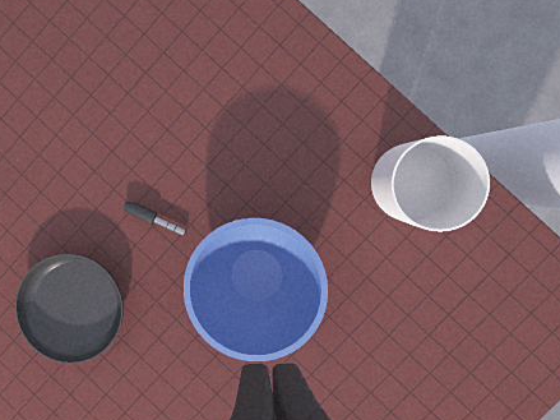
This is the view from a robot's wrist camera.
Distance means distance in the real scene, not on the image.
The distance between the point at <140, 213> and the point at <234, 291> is 10.6cm.
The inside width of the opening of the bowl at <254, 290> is 10.0cm.
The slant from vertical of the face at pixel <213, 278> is 40 degrees.
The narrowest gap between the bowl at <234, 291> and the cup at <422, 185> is 6.6cm.
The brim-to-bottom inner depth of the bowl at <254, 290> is 4.9cm.
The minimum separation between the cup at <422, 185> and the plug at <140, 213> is 16.4cm.
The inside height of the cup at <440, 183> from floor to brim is 6.0cm.
